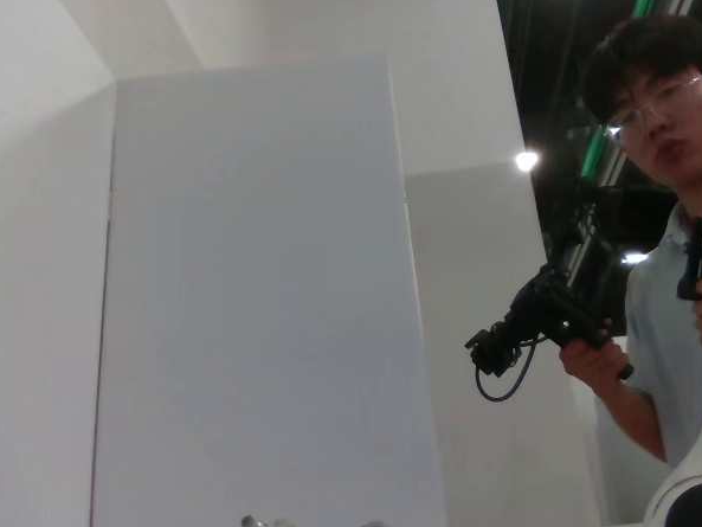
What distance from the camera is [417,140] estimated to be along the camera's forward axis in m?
2.085

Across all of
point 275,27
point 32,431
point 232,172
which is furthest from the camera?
point 275,27

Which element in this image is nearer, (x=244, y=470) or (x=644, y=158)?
(x=244, y=470)

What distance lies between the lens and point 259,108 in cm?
94.4

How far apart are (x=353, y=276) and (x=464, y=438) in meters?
1.035

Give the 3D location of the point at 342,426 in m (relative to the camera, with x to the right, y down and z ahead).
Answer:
(-0.009, 0.179, 0.788)

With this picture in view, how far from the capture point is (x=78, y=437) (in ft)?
2.514

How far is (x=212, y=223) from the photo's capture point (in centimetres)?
88.4

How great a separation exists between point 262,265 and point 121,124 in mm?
278

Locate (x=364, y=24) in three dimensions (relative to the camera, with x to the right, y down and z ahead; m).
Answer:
(0.040, -0.735, 2.228)

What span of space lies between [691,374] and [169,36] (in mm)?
942

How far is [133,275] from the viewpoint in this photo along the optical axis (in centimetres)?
86.3

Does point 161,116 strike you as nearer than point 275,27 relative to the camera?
Yes

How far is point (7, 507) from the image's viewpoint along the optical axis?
0.639m

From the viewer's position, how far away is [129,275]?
863 millimetres

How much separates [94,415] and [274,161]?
36.8cm

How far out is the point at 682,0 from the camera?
302.3 cm

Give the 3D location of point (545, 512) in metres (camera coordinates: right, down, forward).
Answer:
(0.450, 0.578, 1.688)

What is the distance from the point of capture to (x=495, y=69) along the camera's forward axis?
7.089 ft

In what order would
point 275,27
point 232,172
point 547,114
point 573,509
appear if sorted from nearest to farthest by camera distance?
point 232,172, point 573,509, point 275,27, point 547,114

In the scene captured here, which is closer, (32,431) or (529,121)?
(32,431)

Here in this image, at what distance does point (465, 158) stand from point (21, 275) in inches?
60.52

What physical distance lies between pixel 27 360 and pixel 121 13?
0.543 m
